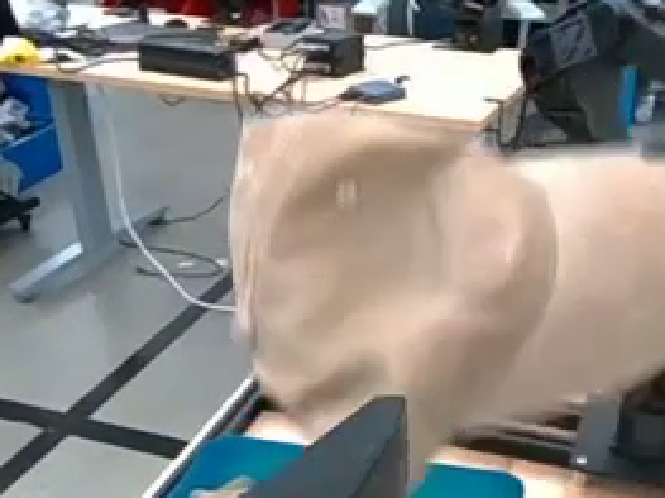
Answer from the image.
Operator: Is pixel <1, 180> nearer to the camera than pixel <337, 122>, or the other way round?
Robot: Pixel <337, 122>, I think.
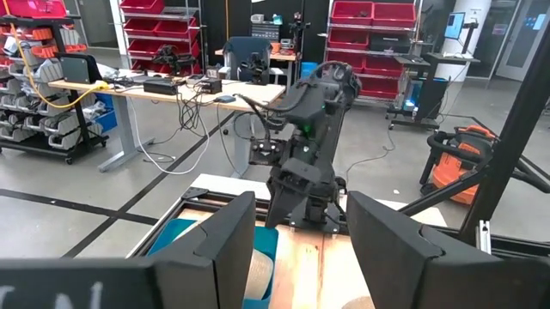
Operator: Is pixel <318, 228> nearer to the camera than pixel <522, 29>, or the other way round?
Robot: Pixel <318, 228>, I think.
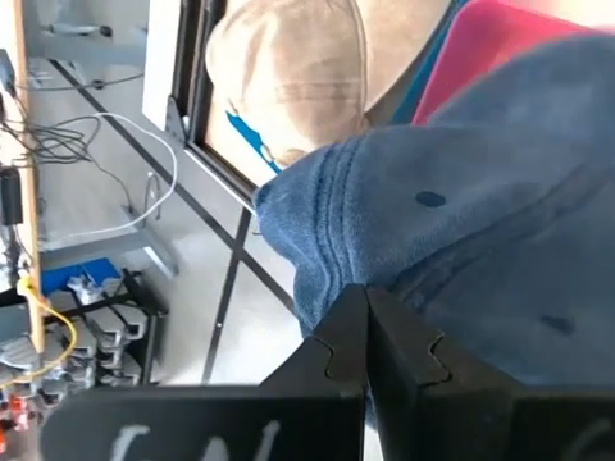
Operator: Is pixel <13, 97> nearer to the camera than pixel <21, 401>, or the other way round?
Robot: Pixel <13, 97>, I think.
